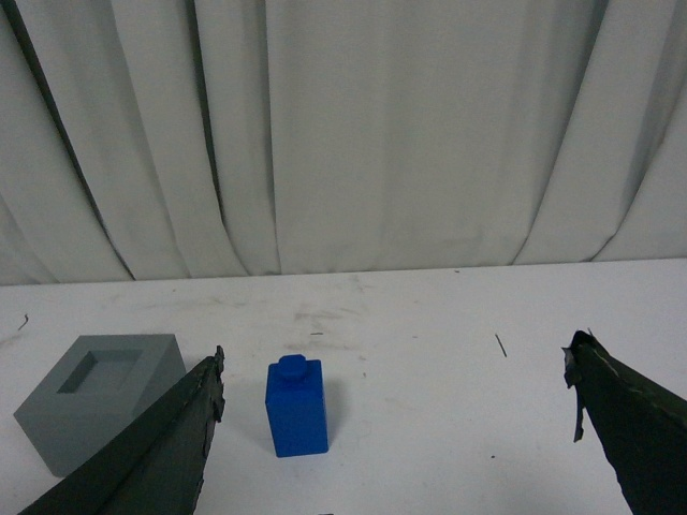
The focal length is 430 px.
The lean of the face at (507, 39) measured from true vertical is 5°.
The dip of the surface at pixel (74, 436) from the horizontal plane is 89°.
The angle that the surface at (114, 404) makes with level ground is 7°.
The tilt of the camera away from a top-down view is 60°.
